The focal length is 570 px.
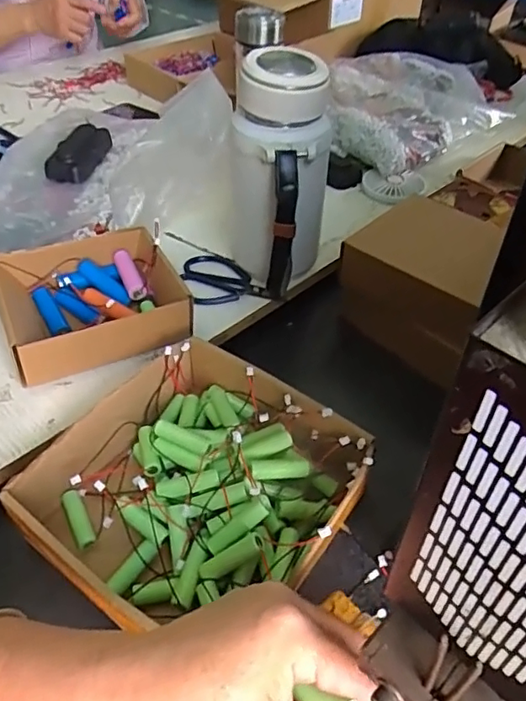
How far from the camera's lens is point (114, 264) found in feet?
1.998

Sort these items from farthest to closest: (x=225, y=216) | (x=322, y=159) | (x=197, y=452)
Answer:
(x=225, y=216) > (x=322, y=159) > (x=197, y=452)

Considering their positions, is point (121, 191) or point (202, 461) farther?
point (121, 191)

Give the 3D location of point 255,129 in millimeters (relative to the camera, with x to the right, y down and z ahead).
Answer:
(-7, -205, 516)

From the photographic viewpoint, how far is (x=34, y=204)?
651 mm

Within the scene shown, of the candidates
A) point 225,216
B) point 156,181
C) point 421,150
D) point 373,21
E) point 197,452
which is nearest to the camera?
point 197,452

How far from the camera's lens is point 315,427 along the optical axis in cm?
45.9

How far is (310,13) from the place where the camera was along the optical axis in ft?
3.241

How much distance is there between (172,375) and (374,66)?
801mm

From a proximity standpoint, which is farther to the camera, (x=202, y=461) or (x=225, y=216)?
(x=225, y=216)

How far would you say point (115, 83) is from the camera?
1.054 meters

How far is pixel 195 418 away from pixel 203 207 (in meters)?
0.298

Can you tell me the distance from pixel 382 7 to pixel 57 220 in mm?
858

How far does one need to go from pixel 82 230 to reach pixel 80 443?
0.918 feet

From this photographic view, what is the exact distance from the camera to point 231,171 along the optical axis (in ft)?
2.103

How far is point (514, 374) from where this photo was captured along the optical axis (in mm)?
118

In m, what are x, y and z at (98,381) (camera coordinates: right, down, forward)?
(-0.150, 0.028, 0.521)

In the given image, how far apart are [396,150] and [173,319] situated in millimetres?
434

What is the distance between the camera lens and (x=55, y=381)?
516 millimetres

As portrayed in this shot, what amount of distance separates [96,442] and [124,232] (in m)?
0.241

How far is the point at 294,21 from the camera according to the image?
38.43 inches

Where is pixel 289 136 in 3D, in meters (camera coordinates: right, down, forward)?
(0.024, -0.195, 0.509)

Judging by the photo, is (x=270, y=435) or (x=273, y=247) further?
(x=273, y=247)
